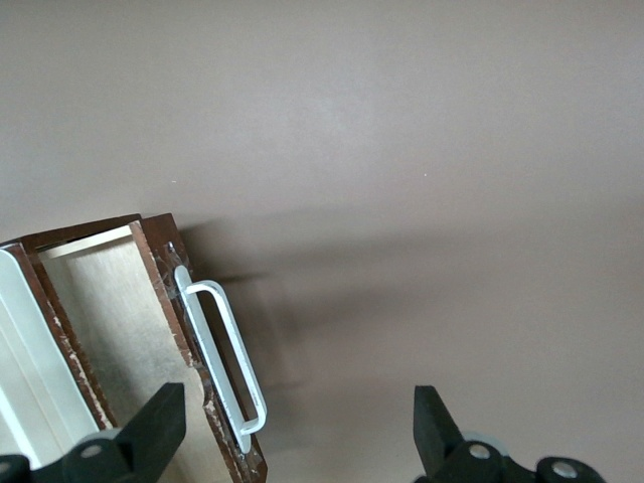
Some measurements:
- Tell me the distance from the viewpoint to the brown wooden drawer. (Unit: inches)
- 15.7 in
